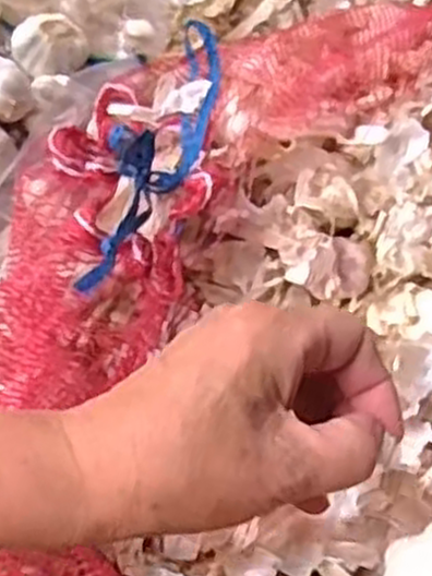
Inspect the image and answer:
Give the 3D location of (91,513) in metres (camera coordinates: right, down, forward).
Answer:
(-0.040, 0.072, 0.263)

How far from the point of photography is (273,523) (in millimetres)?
527

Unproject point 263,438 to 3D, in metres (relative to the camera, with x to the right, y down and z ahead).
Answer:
(0.015, 0.050, 0.278)

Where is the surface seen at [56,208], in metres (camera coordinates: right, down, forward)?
(-0.104, -0.050, 0.549)

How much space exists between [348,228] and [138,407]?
32.6 cm

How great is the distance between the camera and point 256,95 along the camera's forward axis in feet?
1.863

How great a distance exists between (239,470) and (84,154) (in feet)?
1.132

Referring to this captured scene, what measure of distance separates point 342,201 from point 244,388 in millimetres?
307

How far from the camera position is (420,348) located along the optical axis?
0.519 metres

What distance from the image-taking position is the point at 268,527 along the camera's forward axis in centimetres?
52.6

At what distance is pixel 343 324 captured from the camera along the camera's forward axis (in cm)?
30.6

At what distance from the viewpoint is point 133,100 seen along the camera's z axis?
58.1 cm

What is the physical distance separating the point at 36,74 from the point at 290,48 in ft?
0.606

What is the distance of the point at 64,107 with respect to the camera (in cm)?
60.6

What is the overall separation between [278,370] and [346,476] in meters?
0.042

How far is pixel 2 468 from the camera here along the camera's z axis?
25.9 centimetres

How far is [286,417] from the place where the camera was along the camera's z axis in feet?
0.940
